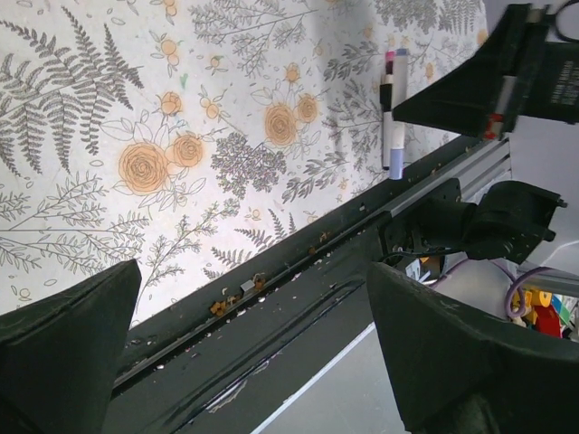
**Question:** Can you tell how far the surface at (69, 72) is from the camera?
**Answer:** About 25.6 cm

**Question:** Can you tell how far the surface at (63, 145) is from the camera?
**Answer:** About 25.6 cm

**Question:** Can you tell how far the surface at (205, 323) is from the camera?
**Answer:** About 35.9 cm

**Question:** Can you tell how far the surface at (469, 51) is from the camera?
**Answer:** About 63.5 cm

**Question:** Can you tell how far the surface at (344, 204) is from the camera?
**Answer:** About 48.0 cm

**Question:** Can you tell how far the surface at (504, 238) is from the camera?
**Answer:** About 44.6 cm

